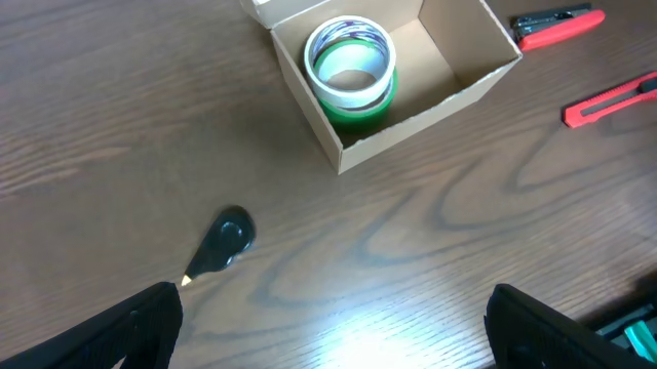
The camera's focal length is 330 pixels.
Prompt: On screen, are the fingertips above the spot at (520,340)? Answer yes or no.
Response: yes

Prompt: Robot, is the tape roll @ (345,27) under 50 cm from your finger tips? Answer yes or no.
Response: yes

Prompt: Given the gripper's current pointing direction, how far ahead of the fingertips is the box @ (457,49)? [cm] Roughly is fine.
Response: 34 cm

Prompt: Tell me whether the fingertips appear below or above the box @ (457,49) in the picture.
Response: below

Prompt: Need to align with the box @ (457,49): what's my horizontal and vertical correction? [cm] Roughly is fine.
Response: 14 cm to the right / 4 cm up

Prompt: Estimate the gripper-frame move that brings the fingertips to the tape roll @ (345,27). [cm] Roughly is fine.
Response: 1 cm to the right / 7 cm up / 30 cm forward

